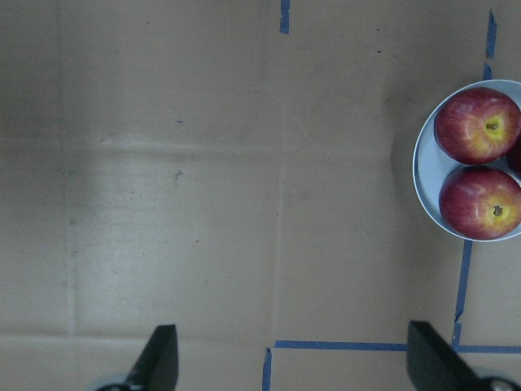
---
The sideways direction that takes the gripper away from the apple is left.
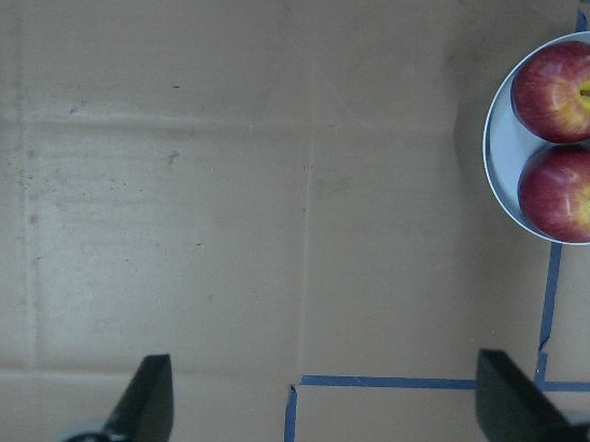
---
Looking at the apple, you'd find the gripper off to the left in this shot.
